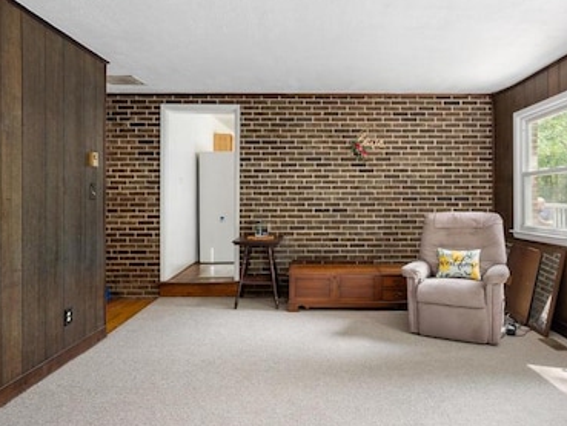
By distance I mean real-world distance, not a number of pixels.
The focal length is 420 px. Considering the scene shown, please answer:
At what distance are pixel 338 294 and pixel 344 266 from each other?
351 mm

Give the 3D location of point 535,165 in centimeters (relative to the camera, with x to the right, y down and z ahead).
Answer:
(256, -48, 407)

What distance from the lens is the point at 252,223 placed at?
16.2ft

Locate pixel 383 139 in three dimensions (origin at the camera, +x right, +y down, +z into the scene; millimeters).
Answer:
(1168, -856, 4767)

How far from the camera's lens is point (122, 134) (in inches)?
195

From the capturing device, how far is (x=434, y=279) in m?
3.64

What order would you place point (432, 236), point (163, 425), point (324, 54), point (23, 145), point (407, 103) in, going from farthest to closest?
point (407, 103)
point (432, 236)
point (324, 54)
point (23, 145)
point (163, 425)

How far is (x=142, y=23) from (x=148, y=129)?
2193mm

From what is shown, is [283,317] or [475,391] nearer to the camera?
[475,391]

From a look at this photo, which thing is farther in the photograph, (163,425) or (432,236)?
(432,236)

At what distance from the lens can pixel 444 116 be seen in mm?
4710

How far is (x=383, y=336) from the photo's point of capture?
3.54m

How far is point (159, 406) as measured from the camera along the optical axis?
244 centimetres

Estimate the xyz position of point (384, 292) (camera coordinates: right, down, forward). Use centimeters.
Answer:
(105, 81, 429)

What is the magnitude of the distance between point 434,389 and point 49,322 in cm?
251

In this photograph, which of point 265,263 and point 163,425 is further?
point 265,263

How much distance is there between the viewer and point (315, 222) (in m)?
4.90

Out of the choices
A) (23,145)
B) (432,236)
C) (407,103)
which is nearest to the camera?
(23,145)

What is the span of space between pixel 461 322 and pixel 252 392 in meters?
1.78

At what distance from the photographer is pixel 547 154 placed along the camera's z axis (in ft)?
12.6

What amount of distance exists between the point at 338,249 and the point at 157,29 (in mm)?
2987

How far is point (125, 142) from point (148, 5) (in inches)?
104

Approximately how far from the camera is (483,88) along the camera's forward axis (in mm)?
4390
